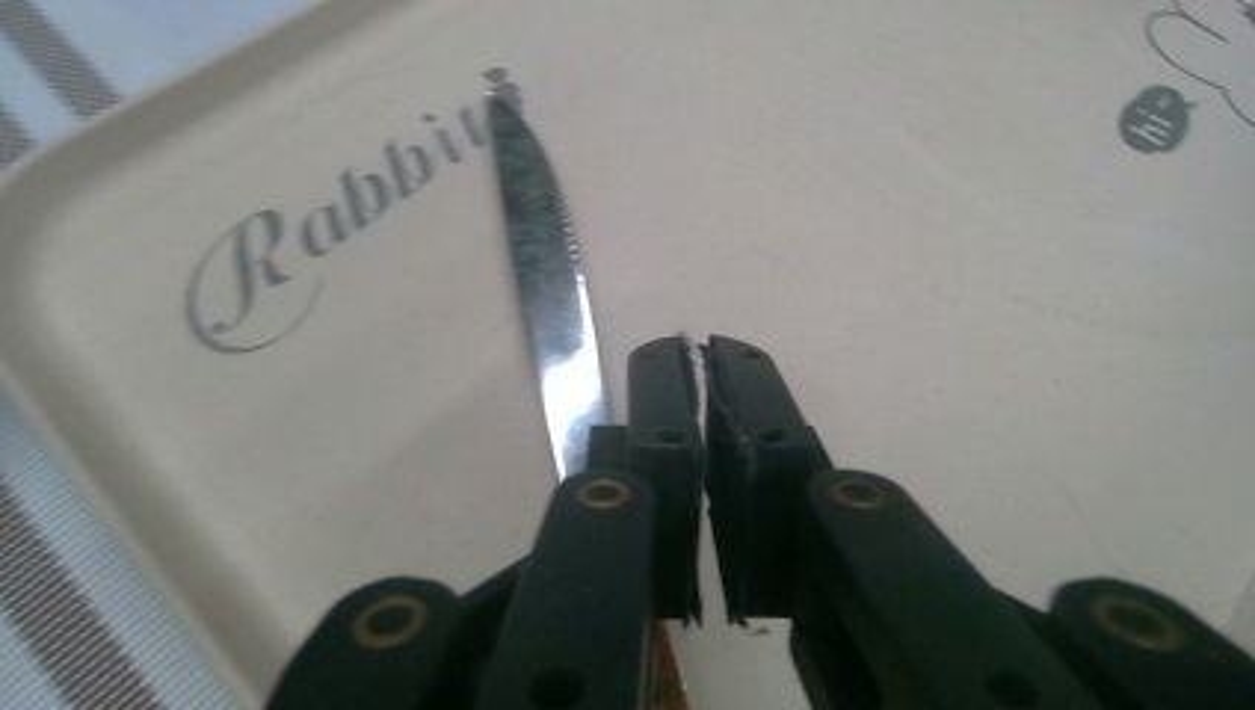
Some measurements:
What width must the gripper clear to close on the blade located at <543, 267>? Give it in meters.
0.015 meters.
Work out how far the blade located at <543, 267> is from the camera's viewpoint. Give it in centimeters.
15.5 centimeters.
